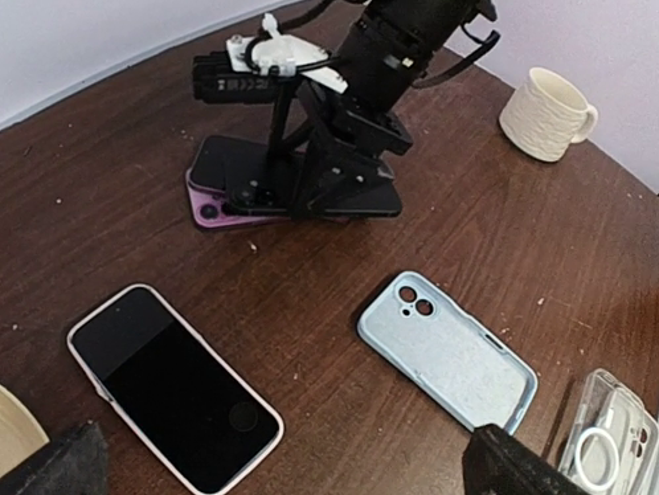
Relative to the gripper, how far over to the left or right is the white-rimmed phone? Tell me briefly.
=> Maybe 6.6 cm left.
does the gripper need to shift right to line up with the light blue phone case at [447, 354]
True or false?
=> True
Along the approach direction, how far is the white-rimmed phone past the fingertips? Tell me briefly.
=> Still 13.4 cm.
Measured only along the gripper's pointing direction, how far away from the fingertips is the light blue phone case? Tell me briefly.
=> Roughly 19.1 cm.
